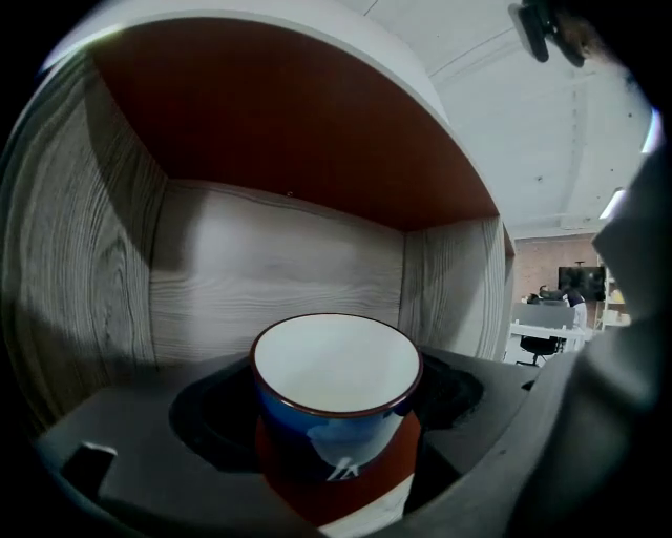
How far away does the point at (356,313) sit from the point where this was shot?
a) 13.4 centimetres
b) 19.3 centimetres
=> b
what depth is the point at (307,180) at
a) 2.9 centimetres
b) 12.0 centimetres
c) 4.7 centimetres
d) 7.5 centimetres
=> b
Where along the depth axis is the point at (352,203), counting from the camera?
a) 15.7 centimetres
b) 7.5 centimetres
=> a
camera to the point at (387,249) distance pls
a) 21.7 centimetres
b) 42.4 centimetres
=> a
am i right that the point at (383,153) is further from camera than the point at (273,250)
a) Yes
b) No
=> b
